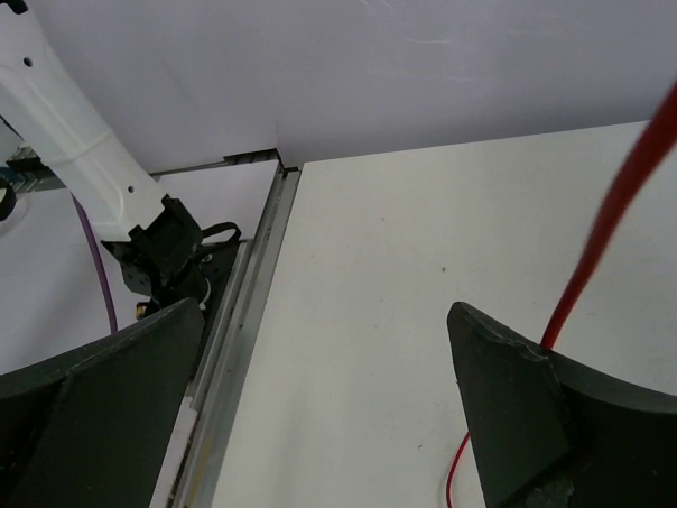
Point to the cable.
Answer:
(622,201)

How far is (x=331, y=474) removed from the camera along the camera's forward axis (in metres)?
0.366

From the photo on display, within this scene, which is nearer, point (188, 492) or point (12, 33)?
point (12, 33)

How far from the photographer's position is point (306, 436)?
394 mm

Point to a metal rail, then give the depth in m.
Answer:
(235,313), 0.527 m

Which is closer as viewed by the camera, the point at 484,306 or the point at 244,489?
the point at 244,489

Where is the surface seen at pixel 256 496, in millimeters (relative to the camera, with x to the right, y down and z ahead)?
(-70, 206, 367)

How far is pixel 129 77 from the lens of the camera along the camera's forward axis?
66.9 cm

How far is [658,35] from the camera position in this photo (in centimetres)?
55.6

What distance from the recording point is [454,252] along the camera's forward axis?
20.14 inches

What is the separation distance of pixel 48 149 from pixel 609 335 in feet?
1.696

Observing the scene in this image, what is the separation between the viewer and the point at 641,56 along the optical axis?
0.575m

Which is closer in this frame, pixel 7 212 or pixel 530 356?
pixel 530 356

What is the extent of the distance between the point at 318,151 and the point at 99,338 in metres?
0.426

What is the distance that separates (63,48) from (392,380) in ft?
2.175

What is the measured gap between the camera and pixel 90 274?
640 mm

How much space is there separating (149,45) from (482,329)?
678mm

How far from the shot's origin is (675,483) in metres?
0.054

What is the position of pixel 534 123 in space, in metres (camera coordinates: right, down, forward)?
(0.294, -0.195, 0.657)
